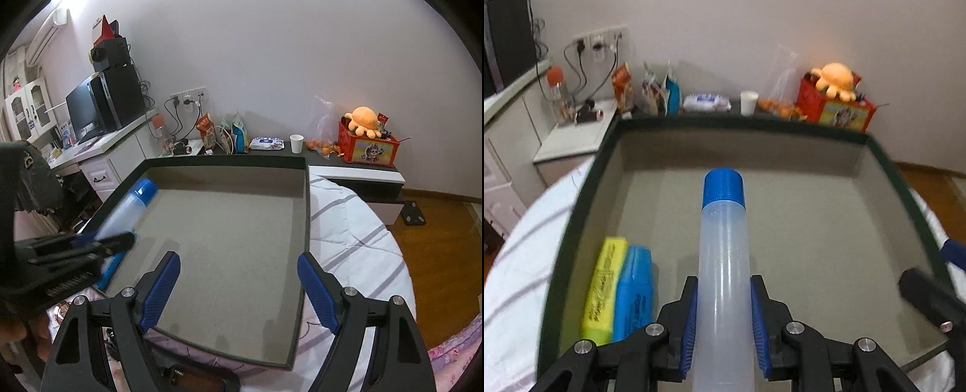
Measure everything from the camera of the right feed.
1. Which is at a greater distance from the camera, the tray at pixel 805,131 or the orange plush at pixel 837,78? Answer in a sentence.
Comparing the tray at pixel 805,131 with the orange plush at pixel 837,78, the object at greater depth is the orange plush.
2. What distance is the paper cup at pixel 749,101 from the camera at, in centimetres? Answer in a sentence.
From the viewpoint of this photo, the paper cup at pixel 749,101 is 93.7 cm away.
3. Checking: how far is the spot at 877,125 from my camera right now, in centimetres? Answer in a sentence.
The spot at 877,125 appears at a camera distance of 124.5 cm.
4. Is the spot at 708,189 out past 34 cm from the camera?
No.
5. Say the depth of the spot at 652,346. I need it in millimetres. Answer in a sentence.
In this image, the depth of the spot at 652,346 is roughly 64 mm.
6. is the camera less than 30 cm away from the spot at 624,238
Yes.
